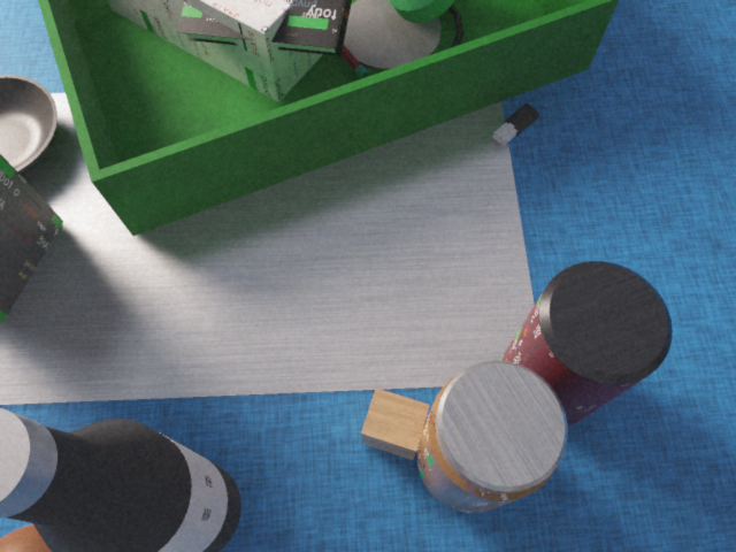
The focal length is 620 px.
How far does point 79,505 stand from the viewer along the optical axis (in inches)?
8.40

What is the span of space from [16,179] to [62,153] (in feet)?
0.31

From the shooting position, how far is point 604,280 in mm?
315

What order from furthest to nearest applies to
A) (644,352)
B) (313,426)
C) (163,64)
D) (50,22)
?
1. (163,64)
2. (50,22)
3. (313,426)
4. (644,352)

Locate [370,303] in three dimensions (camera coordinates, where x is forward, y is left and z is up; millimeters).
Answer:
(443, -2, -19)

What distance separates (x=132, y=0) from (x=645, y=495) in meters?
0.54

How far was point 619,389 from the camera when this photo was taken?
1.007 feet

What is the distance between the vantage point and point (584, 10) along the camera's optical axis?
1.498 ft

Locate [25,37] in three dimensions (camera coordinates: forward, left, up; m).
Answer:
(0.553, 0.306, 0.214)

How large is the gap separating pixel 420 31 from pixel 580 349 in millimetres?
350

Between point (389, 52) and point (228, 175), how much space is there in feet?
0.61

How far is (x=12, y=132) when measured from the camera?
503mm

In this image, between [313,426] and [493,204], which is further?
[493,204]

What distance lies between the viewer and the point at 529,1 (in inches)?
21.96

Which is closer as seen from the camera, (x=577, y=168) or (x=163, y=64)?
(x=577, y=168)

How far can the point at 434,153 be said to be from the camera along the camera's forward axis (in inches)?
19.48

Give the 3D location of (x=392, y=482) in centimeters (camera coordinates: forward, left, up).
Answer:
(39.3, -1.6, -13.2)

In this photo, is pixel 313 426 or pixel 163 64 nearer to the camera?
pixel 313 426

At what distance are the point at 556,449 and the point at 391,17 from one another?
410mm

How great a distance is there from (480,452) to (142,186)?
287mm

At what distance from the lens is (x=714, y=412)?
16.10 inches

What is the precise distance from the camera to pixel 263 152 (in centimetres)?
44.5

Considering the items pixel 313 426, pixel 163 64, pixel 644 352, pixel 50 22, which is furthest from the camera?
pixel 163 64
